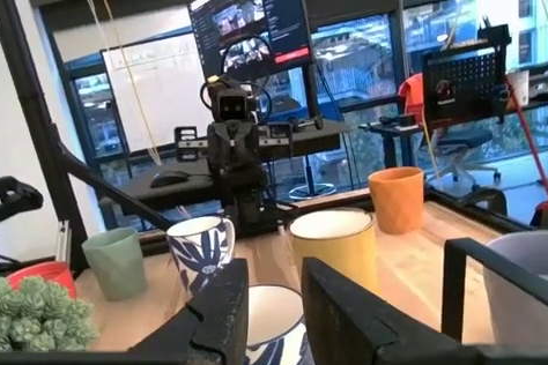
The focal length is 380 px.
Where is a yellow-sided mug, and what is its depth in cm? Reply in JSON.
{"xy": [321, 244], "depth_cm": 37.6}
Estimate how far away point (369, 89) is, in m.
3.67
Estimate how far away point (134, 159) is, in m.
3.50
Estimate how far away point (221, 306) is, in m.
0.07
